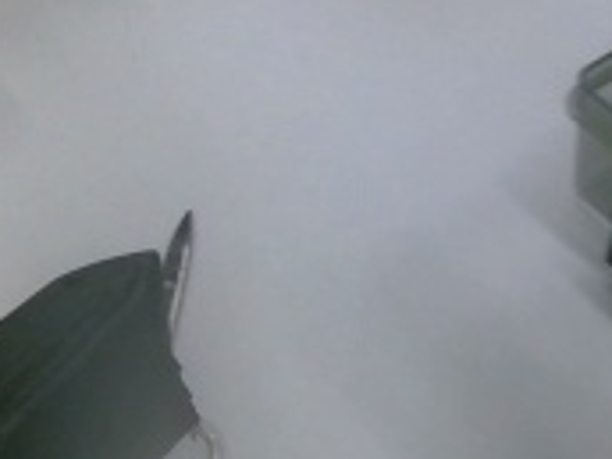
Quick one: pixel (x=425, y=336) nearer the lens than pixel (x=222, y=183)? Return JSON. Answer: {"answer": true}
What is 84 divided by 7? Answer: 84 divided by 7 is 12.
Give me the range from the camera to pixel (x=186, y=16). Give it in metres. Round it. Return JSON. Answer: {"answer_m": 0.28}
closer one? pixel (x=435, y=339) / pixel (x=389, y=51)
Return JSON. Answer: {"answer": "pixel (x=435, y=339)"}
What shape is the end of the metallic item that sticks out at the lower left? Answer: Narrow and tapering to a point
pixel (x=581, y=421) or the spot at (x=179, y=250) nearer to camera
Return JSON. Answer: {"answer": "pixel (x=581, y=421)"}
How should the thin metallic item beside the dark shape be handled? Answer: Treat its tip as possibly sharp and keep fingers and soft things away from it.
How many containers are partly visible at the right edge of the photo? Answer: There is one container partly visible at the right edge.
